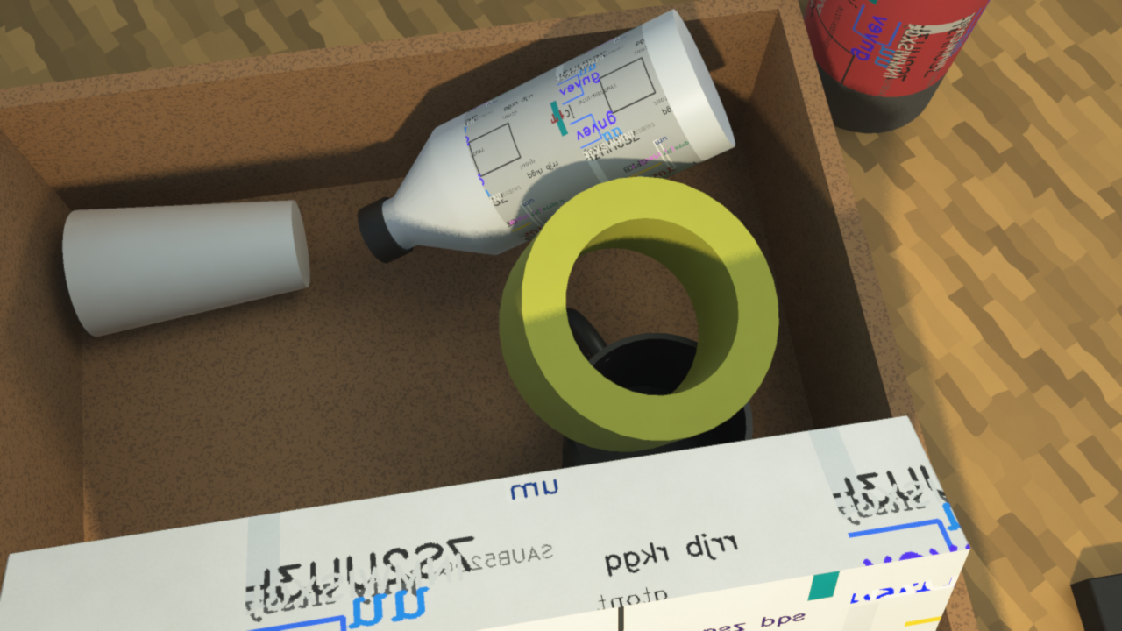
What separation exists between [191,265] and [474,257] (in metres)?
0.152

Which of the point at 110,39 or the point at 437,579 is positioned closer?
the point at 437,579

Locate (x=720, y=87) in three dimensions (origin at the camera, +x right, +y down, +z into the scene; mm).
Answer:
(87, -124, 614)

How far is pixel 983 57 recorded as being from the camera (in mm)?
689

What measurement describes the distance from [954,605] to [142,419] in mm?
407

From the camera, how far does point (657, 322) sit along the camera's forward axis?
619 millimetres

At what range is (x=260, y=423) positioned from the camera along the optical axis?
59.5 centimetres

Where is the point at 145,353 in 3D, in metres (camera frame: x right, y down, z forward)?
(-0.222, 0.020, 0.608)

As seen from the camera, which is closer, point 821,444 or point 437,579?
point 437,579

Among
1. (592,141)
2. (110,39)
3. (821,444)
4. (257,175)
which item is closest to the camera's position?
(821,444)

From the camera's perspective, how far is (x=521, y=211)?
51.3cm

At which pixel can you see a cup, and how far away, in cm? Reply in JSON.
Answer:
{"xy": [180, 260], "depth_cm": 56.4}

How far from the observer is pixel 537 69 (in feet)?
1.869

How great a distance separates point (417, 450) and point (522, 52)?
210 mm

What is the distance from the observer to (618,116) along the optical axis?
1.604 ft

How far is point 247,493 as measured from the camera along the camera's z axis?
58.1 cm

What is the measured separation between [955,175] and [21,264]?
1.656ft

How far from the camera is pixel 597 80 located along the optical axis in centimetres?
49.3
